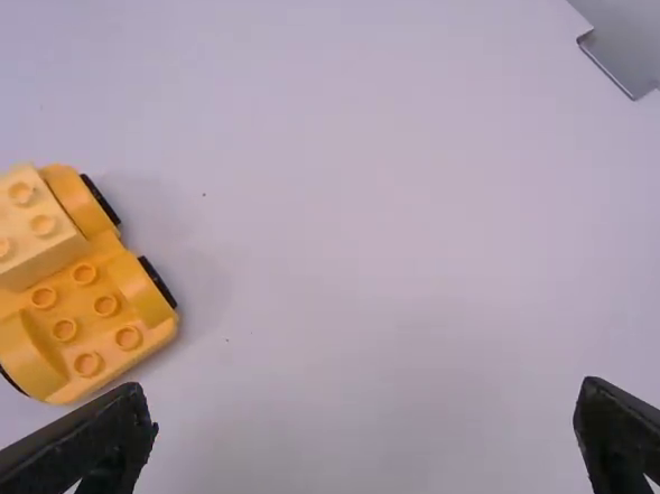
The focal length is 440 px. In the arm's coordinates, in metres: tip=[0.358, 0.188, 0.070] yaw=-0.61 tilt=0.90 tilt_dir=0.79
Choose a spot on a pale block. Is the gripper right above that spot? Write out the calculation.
Pale block: pixel (33, 227)
Where the gripper would land: (313, 426)
Gap right in the image ≈ -0.109 m
Gap up in the image ≈ 0.065 m
Image right, in the arm's axes = (cos(yaw), sin(yaw)) = (cos(-0.61), sin(-0.61)) = (0.820, -0.573)
Image up, in the arm's axes = (-sin(yaw), cos(yaw)) = (0.573, 0.820)
Move = gap right × image right + gap up × image up = -0.109 × (0.820, -0.573) + 0.065 × (0.573, 0.820) = (-0.052, 0.116) m
Goal = tip + move = (0.358, 0.188) + (-0.052, 0.116) = (0.306, 0.304) m
Length of the move = √((-0.052)² + 0.116²) = 0.127 m
Lined up (within 0.02 m)? 0.127 ≥ 0.02, so no
